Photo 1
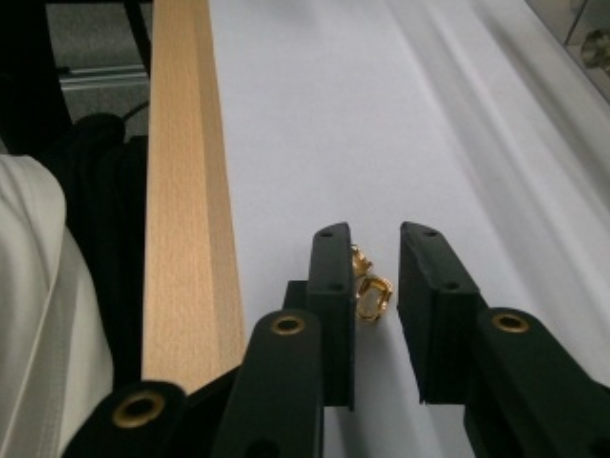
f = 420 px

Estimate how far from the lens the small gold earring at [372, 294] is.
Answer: The depth is 10.4 cm.
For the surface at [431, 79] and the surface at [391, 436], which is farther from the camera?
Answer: The surface at [431, 79] is farther.
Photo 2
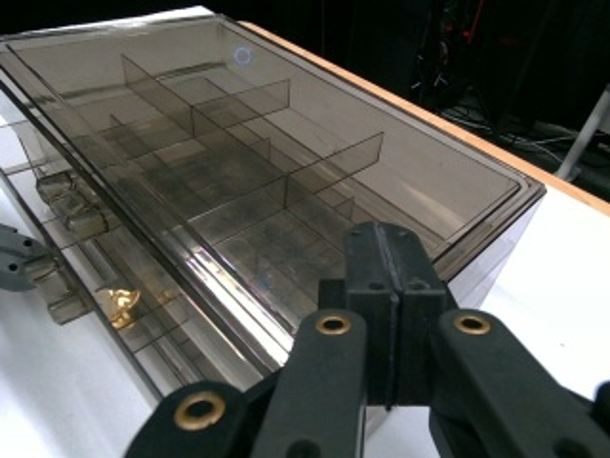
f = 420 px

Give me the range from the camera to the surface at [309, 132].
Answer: Depth: 24.7 cm.
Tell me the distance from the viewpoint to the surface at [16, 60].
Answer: Roughly 19.5 cm.
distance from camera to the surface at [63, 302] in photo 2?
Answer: 17.2 cm.
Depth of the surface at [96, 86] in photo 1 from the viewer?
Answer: Roughly 126.2 cm from the viewpoint.
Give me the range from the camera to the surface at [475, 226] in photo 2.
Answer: It's 13.8 cm away.
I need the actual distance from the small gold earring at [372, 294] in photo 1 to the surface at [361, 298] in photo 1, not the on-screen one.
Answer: The distance is about 0.4 cm.
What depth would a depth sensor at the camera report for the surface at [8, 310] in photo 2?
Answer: Somewhere near 22.3 cm.
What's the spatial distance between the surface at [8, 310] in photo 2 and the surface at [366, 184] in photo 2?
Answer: Around 19.4 cm, point to point.
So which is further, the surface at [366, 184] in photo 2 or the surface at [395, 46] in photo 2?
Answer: That would be the surface at [395, 46] in photo 2.
